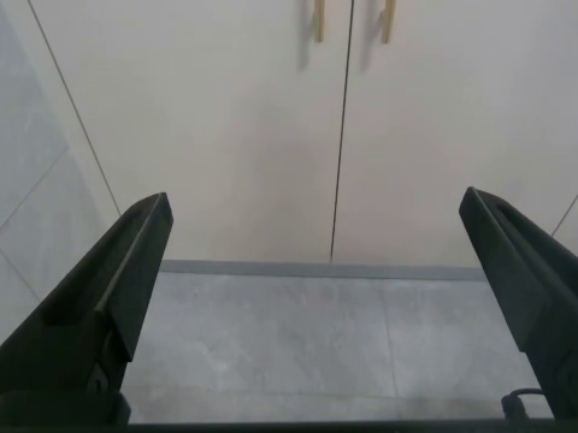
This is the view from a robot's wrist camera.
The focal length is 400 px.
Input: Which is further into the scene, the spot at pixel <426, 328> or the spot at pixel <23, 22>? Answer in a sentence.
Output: The spot at pixel <426, 328> sits farther back.
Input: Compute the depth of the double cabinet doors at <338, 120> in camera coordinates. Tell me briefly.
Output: Close to 56.8 cm.
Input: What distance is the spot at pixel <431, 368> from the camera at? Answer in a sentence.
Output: It's roughly 73.3 cm from the lens.
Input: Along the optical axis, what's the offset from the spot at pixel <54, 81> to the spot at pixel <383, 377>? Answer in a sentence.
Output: That's about 18.1 cm.
